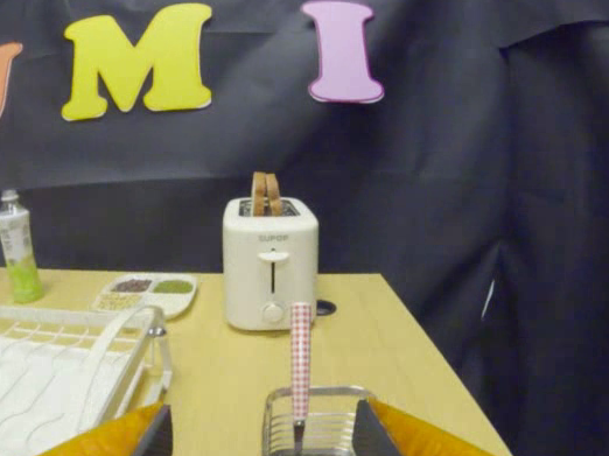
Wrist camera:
**What would you say the width of the white toaster is? In cm, please. Roughly is fine.**
12 centimetres

**Not the pixel distance, the real one: how far is the white toaster @ (270,244) from the green-and-white bottle @ (9,217)? In cm, please. Roughly is fine.**
44 centimetres

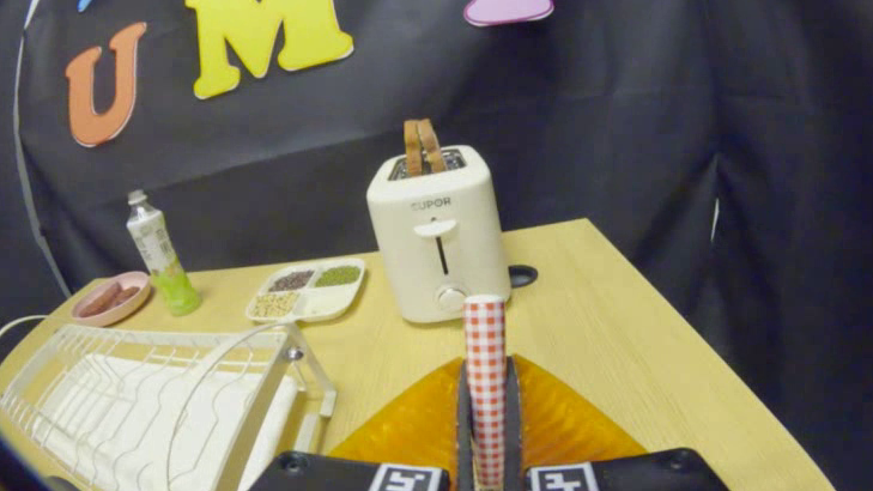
**Not the pixel distance, the real one: how far is the white toaster @ (434,211) from the white divided tray @ (305,301)? In cm, please. Roughly is fine.**
24 centimetres

